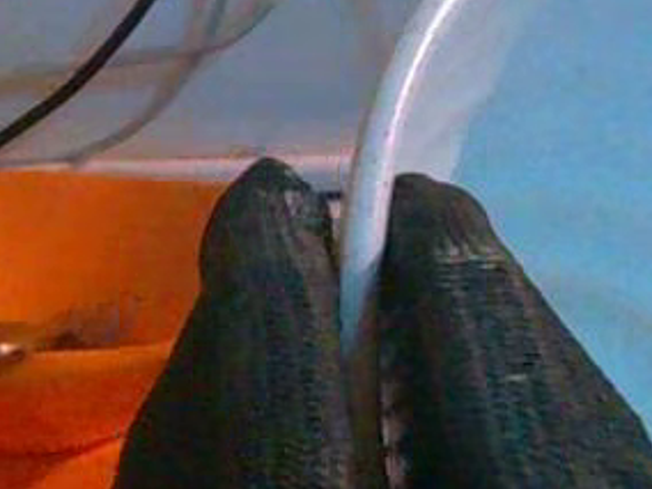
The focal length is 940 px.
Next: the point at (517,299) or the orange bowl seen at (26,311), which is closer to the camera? point at (517,299)
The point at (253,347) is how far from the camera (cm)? 6.7
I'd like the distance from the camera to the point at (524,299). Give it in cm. 7.1
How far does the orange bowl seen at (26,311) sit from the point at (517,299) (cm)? 32.5
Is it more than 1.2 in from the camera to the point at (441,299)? Yes.
